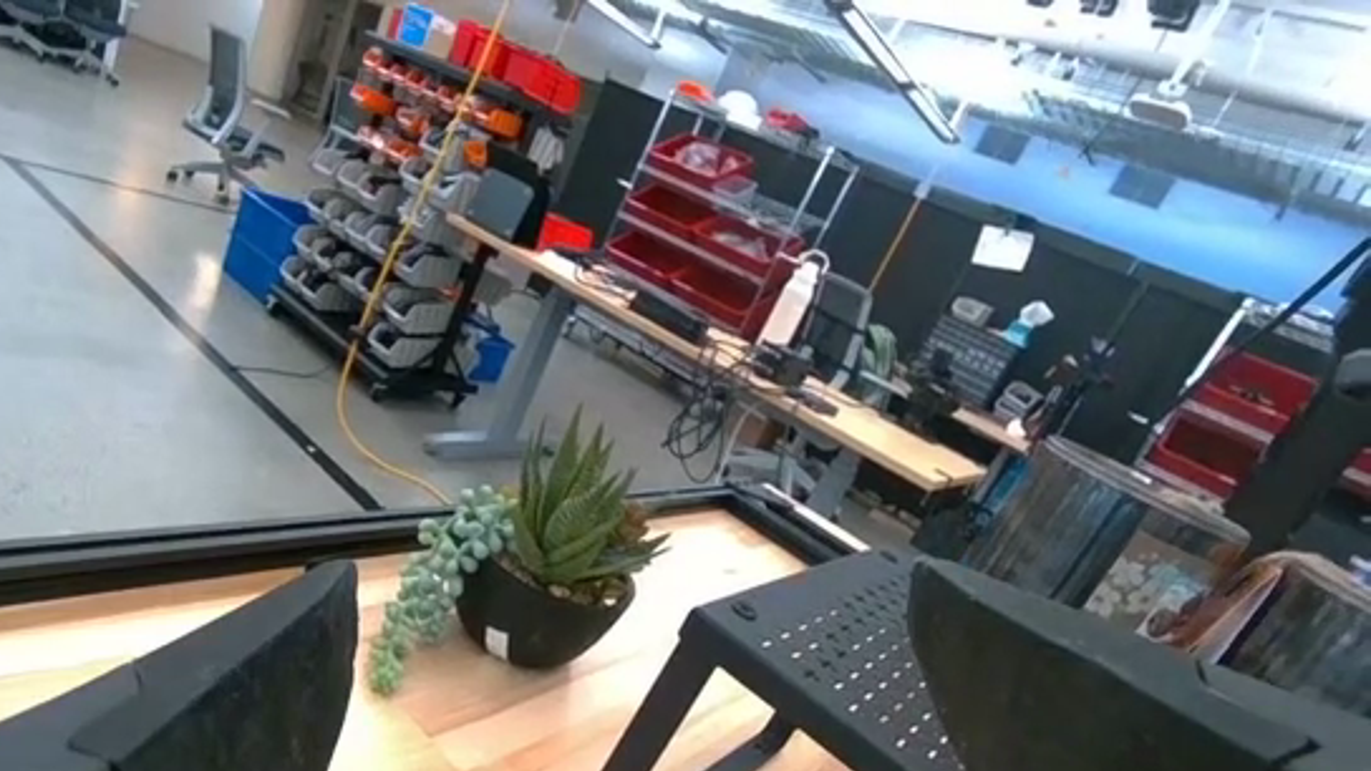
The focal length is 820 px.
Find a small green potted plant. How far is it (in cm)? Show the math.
Pixel: (527, 563)
Opposite edges: (454, 515), (569, 658)
Size in the image = √((569 - 454)² + (658 - 515)²) = 184 px
True size ≈ 10.0 cm
Depth = focal length · true size / size in the image = 820 · 10.0 / 184 = 44.6 cm
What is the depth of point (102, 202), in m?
4.109
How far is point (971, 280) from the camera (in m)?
4.126
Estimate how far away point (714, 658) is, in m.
0.266
